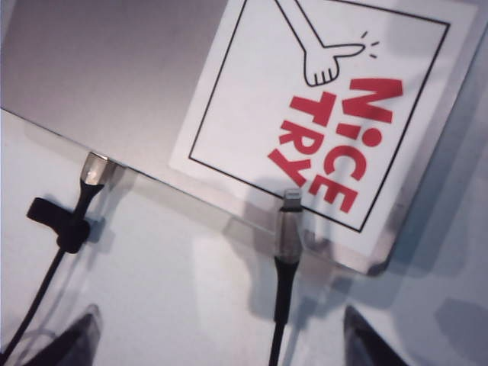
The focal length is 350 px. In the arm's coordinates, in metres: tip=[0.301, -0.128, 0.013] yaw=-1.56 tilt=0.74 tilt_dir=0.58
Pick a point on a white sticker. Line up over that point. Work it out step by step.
White sticker: at (329, 106)
Spot straight below the gripper: (270, 295)
Gap right in the picture ≈ 0.021 m
Gap up in the picture ≈ 0.071 m
Picture right, in the arm's axes = (cos(yaw), sin(yaw)) = (cos(-1.56), sin(-1.56)) = (0.011, -1.000)
Picture up, in the arm's axes = (-sin(yaw), cos(yaw)) = (1.000, 0.011)
Move = gap right × picture right + gap up × picture up = 0.021 × (0.011, -1.000) + 0.071 × (1.000, 0.011) = (0.071, -0.020) m
New position = tip + move = (0.301, -0.128) + (0.071, -0.020) = (0.372, -0.148) m
Distance to move = √(0.071² + (-0.020)²) = 0.074 m
Lined up to begin with (within 0.02 m)? 0.074 ≥ 0.02, so no
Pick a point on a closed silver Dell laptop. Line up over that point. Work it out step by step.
Closed silver Dell laptop: at (107, 75)
Spot straight below the gripper: (270, 295)
Gap right in the picture ≈ -0.083 m
Gap up in the picture ≈ 0.095 m
Picture right, in the arm's axes = (cos(yaw), sin(yaw)) = (cos(-1.56), sin(-1.56)) = (0.011, -1.000)
Picture up, in the arm's axes = (-sin(yaw), cos(yaw)) = (1.000, 0.011)
Move = gap right × picture right + gap up × picture up = -0.083 × (0.011, -1.000) + 0.095 × (1.000, 0.011) = (0.094, 0.084) m
New position = tip + move = (0.301, -0.128) + (0.094, 0.084) = (0.395, -0.044) m
Distance to move = √(0.094² + 0.084²) = 0.126 m
Lined up to begin with (within 0.02 m)? 0.126 ≥ 0.02, so no
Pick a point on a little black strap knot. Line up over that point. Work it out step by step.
Little black strap knot: at (64, 221)
Spot straight below the gripper: (270, 295)
Gap right in the picture ≈ -0.126 m
Gap up in the picture ≈ 0.024 m
Picture right, in the arm's axes = (cos(yaw), sin(yaw)) = (cos(-1.56), sin(-1.56)) = (0.011, -1.000)
Picture up, in the arm's axes = (-sin(yaw), cos(yaw)) = (1.000, 0.011)
Move = gap right × picture right + gap up × picture up = -0.126 × (0.011, -1.000) + 0.024 × (1.000, 0.011) = (0.023, 0.126) m
New position = tip + move = (0.301, -0.128) + (0.023, 0.126) = (0.324, -0.002) m
Distance to move = √(0.023² + 0.126²) = 0.128 m
Lined up to begin with (within 0.02 m)? 0.128 ≥ 0.02, so no
